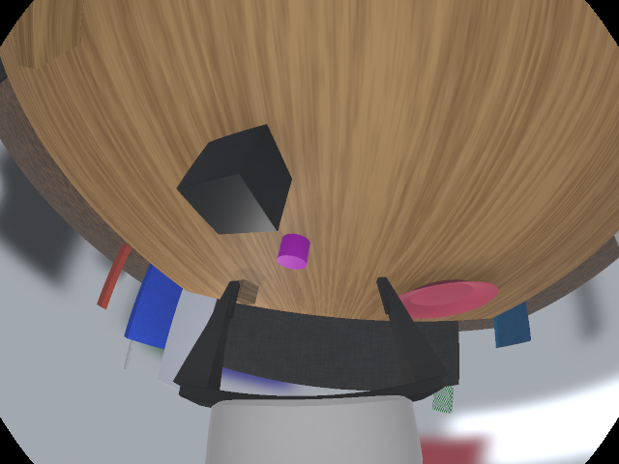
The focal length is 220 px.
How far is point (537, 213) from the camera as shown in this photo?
129 mm

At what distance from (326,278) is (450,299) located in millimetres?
211

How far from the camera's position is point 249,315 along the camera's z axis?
67.7 centimetres

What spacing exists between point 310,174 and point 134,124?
143mm

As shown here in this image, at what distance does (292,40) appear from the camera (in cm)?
7.7

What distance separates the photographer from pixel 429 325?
616mm

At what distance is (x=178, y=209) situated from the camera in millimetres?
206

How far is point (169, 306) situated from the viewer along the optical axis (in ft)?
7.09

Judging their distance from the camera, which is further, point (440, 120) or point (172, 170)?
point (172, 170)

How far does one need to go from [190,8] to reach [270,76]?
2.41 inches

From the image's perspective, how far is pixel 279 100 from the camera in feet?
0.35

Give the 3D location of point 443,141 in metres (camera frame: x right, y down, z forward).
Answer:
(0.079, -0.053, 0.109)

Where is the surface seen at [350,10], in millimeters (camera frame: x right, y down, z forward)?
(18, -95, 62)

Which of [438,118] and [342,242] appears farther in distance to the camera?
[342,242]

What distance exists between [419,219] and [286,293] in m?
0.27

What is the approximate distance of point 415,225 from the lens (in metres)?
0.18

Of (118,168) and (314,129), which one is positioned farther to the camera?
(118,168)
